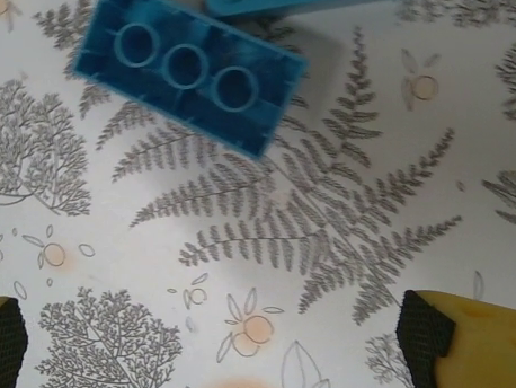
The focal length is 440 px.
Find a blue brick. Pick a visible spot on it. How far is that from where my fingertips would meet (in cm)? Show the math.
Where the fingertips would meet: at (211, 315), depth ≈ 9.3 cm
Blue brick: at (166, 56), depth ≈ 12.9 cm
Forward = object depth - fingertip depth = 12.9 - 9.3 = 3.6 cm
Right of the fingertips ≈ -1.3 cm
Down from the fingertips ≈ -6.2 cm
Total distance = sqrt(forward^2 + right^2 + down^2) = sqrt(3.6^2 + (-1.3)^2 + (-6.2)^2) = 7.3 cm
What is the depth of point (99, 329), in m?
0.170
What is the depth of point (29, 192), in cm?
16.8
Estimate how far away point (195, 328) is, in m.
0.163
